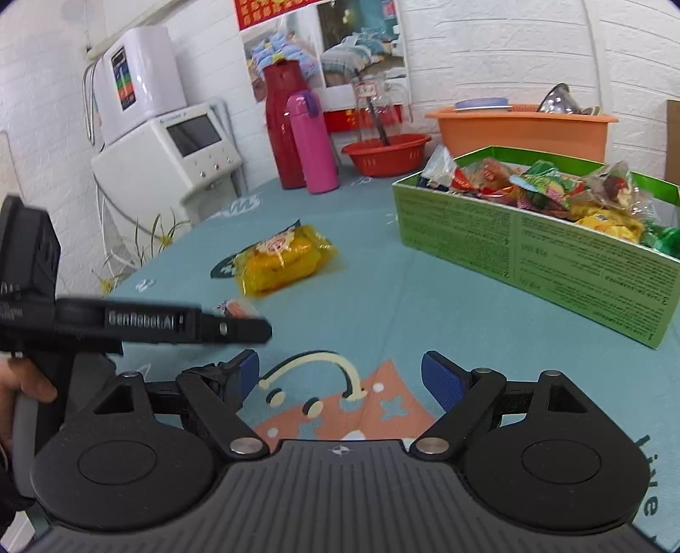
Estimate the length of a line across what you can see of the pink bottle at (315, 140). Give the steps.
Actual size ≈ 6.1 cm
Edges: (296, 146), (329, 137)
Apparent size = sqrt((329 - 296)^2 + (146 - 137)^2) = 34 px
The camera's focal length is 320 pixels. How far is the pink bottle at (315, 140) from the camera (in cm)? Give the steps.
Distance = focal length * actual size / apparent size = 320 * 6.1 / 34 = 57.4 cm
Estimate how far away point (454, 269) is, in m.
0.277
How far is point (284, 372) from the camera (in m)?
0.218
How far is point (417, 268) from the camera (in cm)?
29.3
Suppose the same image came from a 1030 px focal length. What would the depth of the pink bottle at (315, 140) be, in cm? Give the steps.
Distance = focal length * actual size / apparent size = 1030 * 6.1 / 34 = 184.8 cm
